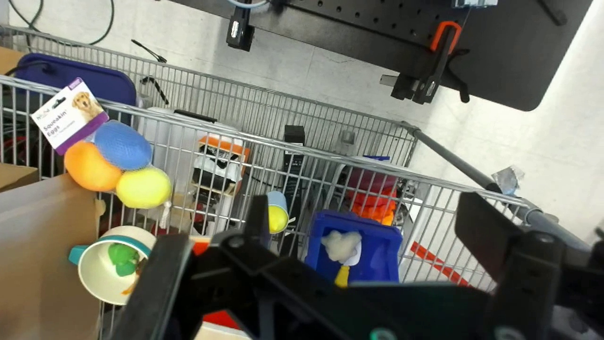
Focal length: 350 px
I'm wondering whether the blue egg located at (123, 144) is less wide than 3 centimetres.
=> No
depth from camera for the blue egg located at (123, 144)
I need it in centimetres. Use a full sentence.
=> The range from the camera to the blue egg located at (123, 144) is 50.0 centimetres.
What's the depth to the yellow handle located at (343, 276), in centimetres? Use a full sentence.
=> The yellow handle located at (343, 276) has a depth from the camera of 61.9 centimetres.
